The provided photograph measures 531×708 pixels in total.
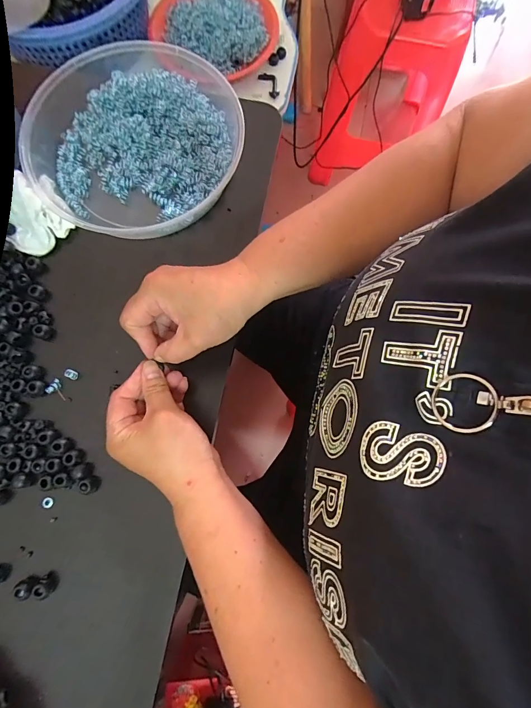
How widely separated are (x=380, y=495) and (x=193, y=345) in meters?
0.171

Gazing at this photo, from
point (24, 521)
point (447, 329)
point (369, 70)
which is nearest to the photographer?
point (447, 329)

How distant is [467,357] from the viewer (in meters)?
0.171

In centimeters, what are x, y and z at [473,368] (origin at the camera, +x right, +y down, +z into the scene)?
(10.0, 0.7, 16.9)

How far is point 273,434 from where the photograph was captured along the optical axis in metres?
1.093

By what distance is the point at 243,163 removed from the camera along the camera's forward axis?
0.391m

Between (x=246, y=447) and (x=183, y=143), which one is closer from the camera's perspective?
(x=183, y=143)

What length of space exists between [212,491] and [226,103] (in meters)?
0.401

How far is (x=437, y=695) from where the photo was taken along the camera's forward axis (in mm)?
137

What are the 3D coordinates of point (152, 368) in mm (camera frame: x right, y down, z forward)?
(-98, 12, 302)

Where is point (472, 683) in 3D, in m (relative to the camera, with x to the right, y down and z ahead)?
(0.076, 0.121, 0.128)

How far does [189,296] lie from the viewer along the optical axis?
26.8 cm

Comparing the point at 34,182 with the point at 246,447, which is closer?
the point at 34,182

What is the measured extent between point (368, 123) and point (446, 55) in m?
0.570

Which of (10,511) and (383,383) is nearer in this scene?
(383,383)

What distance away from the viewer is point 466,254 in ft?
0.619

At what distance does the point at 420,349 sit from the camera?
0.184m

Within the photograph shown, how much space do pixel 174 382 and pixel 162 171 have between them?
0.777ft

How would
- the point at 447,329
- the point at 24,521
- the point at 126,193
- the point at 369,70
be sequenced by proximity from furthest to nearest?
the point at 369,70
the point at 126,193
the point at 24,521
the point at 447,329

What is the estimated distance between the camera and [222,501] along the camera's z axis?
267 millimetres

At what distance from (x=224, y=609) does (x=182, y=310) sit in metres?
0.214

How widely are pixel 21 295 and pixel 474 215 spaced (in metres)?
0.403

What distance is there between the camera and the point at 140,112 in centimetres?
39.3
